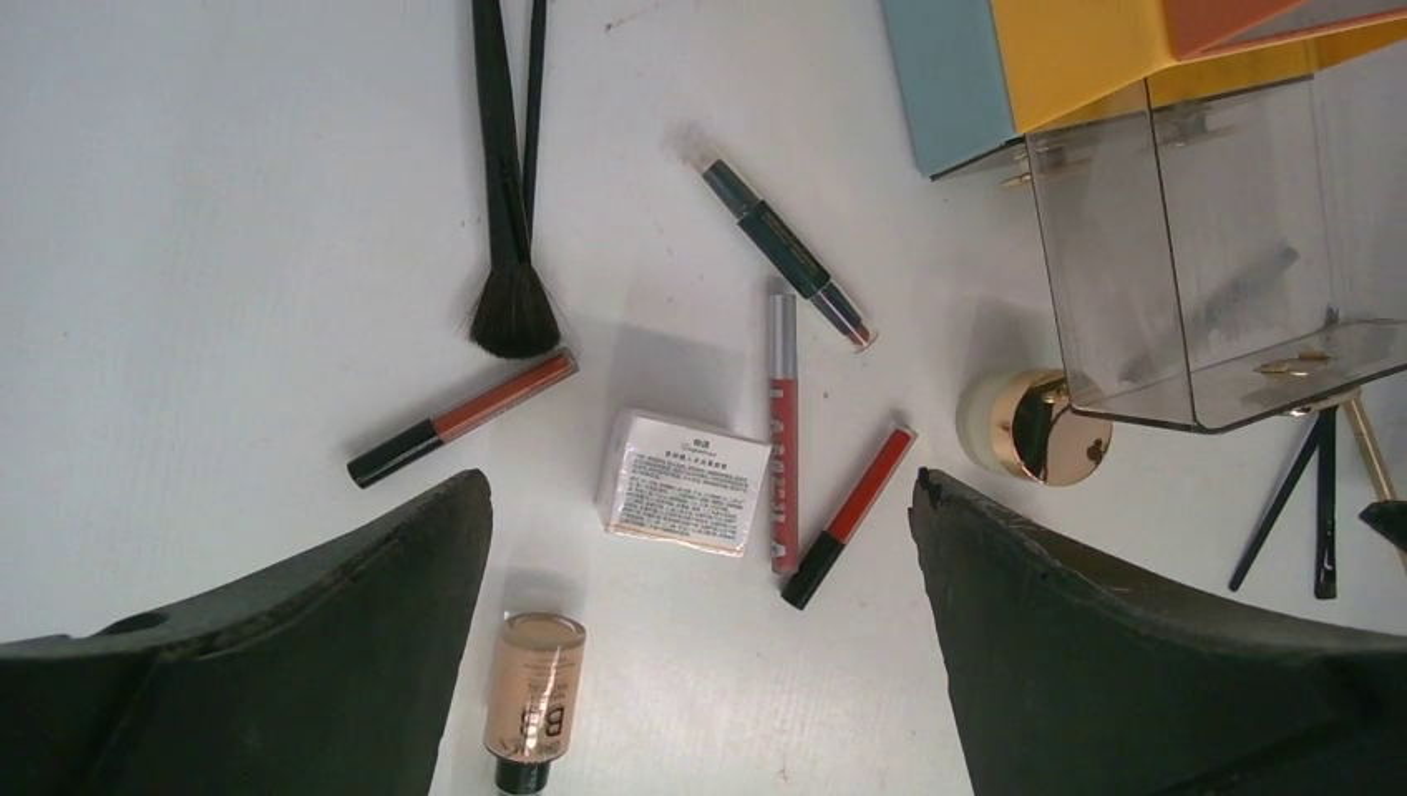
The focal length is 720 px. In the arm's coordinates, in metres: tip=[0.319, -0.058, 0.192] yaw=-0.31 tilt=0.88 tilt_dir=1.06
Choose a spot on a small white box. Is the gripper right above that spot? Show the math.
Small white box: pixel (686, 471)
Spot straight below the gripper: (624, 440)
Error right in the image ≈ 0.023 m
Error up in the image ≈ -0.013 m
Image right, in the arm's axes = (cos(yaw), sin(yaw)) = (cos(-0.31), sin(-0.31)) = (0.952, -0.305)
Image up, in the arm's axes = (-sin(yaw), cos(yaw)) = (0.305, 0.952)
Move = error right * image right + error up * image up = 0.023 * (0.952, -0.305) + (-0.013) * (0.305, 0.952) = (0.018, -0.019) m
Target = tip + move = (0.319, -0.058) + (0.018, -0.019) = (0.337, -0.077) m
Distance to move = sqrt(0.018^2 + (-0.019)^2) = 0.026 m
Lined up (within 0.02 m)? 0.026 >= 0.02, so no
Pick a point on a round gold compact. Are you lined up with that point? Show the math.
Round gold compact: pixel (1027, 440)
Spot straight below the gripper: (624, 440)
Error right in the image ≈ 0.188 m
Error up in the image ≈ -0.006 m
Image right, in the arm's axes = (cos(yaw), sin(yaw)) = (cos(-0.31), sin(-0.31)) = (0.952, -0.305)
Image up, in the arm's axes = (-sin(yaw), cos(yaw)) = (0.305, 0.952)
Move = error right * image right + error up * image up = 0.188 * (0.952, -0.305) + (-0.006) * (0.305, 0.952) = (0.177, -0.063) m
Target = tip + move = (0.319, -0.058) + (0.177, -0.063) = (0.496, -0.121) m
Distance to move = sqrt(0.177^2 + (-0.063)^2) = 0.188 m
Lined up (within 0.02 m)? 0.188 >= 0.02, so no
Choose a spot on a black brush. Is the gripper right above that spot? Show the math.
Black brush: pixel (515, 332)
Spot straight below the gripper: (624, 440)
Error right in the image ≈ -0.042 m
Error up in the image ≈ 0.044 m
Image right, in the arm's axes = (cos(yaw), sin(yaw)) = (cos(-0.31), sin(-0.31)) = (0.952, -0.305)
Image up, in the arm's axes = (-sin(yaw), cos(yaw)) = (0.305, 0.952)
Move = error right * image right + error up * image up = -0.042 * (0.952, -0.305) + 0.044 * (0.305, 0.952) = (-0.027, 0.055) m
Target = tip + move = (0.319, -0.058) + (-0.027, 0.055) = (0.292, -0.003) m
Distance to move = sqrt((-0.027)^2 + 0.055^2) = 0.061 m
Lined up (within 0.02 m)? 0.061 >= 0.02, so no
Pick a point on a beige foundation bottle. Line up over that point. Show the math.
Beige foundation bottle: pixel (540, 645)
Spot straight below the gripper: (624, 440)
Error right in the image ≈ -0.033 m
Error up in the image ≈ -0.086 m
Image right, in the arm's axes = (cos(yaw), sin(yaw)) = (cos(-0.31), sin(-0.31)) = (0.952, -0.305)
Image up, in the arm's axes = (-sin(yaw), cos(yaw)) = (0.305, 0.952)
Move = error right * image right + error up * image up = -0.033 * (0.952, -0.305) + (-0.086) * (0.305, 0.952) = (-0.058, -0.072) m
Target = tip + move = (0.319, -0.058) + (-0.058, -0.072) = (0.261, -0.130) m
Distance to move = sqrt((-0.058)^2 + (-0.072)^2) = 0.092 m
Lined up before the move (within 0.02 m)? 0.092 >= 0.02, so no
